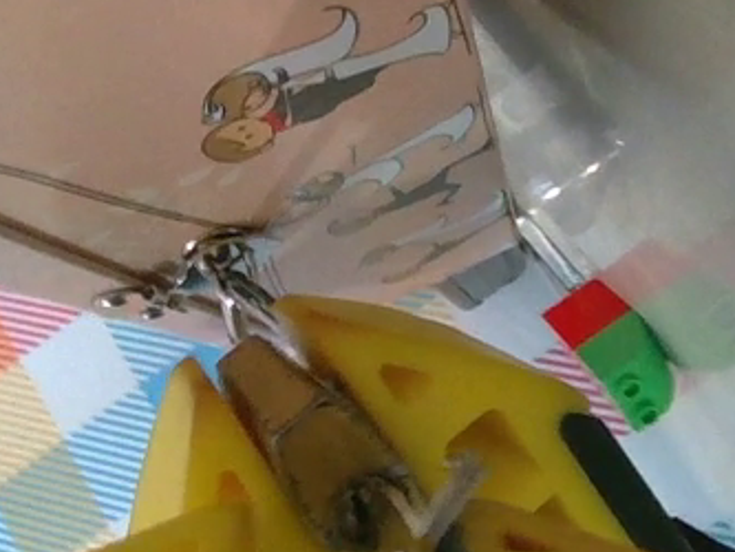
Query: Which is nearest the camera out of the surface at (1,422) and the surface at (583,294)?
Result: the surface at (583,294)
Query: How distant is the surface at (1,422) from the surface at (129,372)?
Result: approximately 13.1 centimeters
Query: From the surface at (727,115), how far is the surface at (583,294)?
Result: approximately 25.8 centimeters
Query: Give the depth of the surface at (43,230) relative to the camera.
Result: approximately 13.6 centimeters
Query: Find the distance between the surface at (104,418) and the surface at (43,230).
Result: approximately 67.1 centimeters
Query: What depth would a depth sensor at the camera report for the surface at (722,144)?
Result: approximately 16.6 centimeters
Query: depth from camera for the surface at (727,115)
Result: approximately 15.5 centimeters
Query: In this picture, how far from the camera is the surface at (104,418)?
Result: approximately 76.9 centimeters
